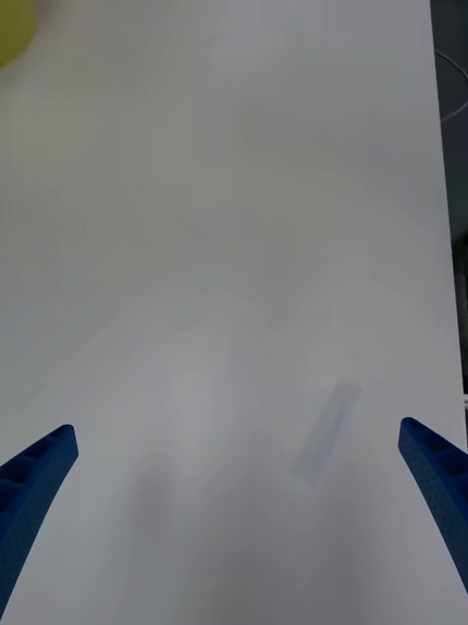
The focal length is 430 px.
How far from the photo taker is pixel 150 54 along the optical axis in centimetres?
44.1

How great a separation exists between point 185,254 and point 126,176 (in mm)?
95

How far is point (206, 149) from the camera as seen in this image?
0.401 meters

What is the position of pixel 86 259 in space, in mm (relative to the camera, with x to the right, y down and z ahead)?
(-122, -44, 355)

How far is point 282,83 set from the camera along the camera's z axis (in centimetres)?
43.6

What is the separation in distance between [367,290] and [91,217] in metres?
0.243

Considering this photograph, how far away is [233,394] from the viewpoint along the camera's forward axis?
1.053 feet

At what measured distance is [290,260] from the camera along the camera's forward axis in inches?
14.30

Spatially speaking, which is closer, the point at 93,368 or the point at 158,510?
the point at 158,510

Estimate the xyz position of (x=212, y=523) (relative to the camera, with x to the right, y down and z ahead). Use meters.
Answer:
(-0.014, 0.143, 0.289)

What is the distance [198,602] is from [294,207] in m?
0.312

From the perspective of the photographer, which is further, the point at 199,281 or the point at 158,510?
the point at 199,281

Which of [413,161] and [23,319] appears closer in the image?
[23,319]

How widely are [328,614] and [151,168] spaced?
37.3cm

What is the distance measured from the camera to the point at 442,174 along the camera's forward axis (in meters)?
0.402

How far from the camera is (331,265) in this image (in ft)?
1.194

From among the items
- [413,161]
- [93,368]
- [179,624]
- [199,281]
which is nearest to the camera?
[179,624]

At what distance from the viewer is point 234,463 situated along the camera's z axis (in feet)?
0.996

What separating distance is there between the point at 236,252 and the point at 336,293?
0.091m

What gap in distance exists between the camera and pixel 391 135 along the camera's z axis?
0.418m

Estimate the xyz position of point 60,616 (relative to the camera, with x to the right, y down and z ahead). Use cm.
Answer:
(-10.9, 19.1, 26.8)

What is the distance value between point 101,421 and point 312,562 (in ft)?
0.573

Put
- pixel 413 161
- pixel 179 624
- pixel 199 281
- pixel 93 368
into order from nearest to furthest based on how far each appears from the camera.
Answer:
1. pixel 179 624
2. pixel 93 368
3. pixel 199 281
4. pixel 413 161
